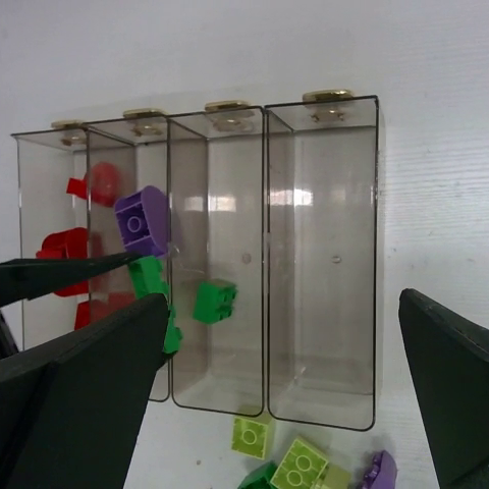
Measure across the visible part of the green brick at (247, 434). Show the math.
Actual span ≈ 3.4 cm
Edge pixels: (233, 433), (272, 436)
Span in the image = √((272 - 233)² + (436 - 433)²) = 39 px
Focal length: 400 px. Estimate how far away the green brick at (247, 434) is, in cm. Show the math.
Depth = focal length · actual span / span in the image = 400 · 3.4 / 39 = 34.9 cm
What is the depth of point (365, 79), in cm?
32.3
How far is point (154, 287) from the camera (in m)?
0.26
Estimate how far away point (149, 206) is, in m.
0.34
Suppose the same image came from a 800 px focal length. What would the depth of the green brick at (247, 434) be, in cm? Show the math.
Depth = focal length · actual span / span in the image = 800 · 3.4 / 39 = 69.7 cm
